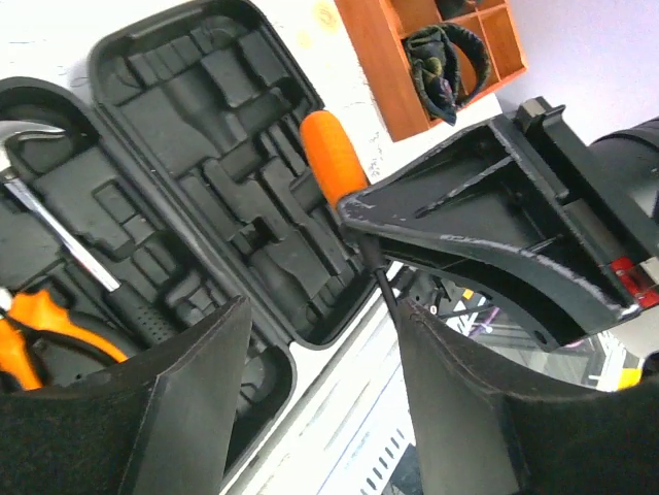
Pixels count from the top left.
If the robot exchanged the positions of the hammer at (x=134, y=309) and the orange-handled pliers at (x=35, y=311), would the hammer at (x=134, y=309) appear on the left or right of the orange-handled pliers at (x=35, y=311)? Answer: left
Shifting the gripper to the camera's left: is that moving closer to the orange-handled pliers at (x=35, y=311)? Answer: yes
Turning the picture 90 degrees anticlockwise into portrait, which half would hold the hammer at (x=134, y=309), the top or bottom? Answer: bottom
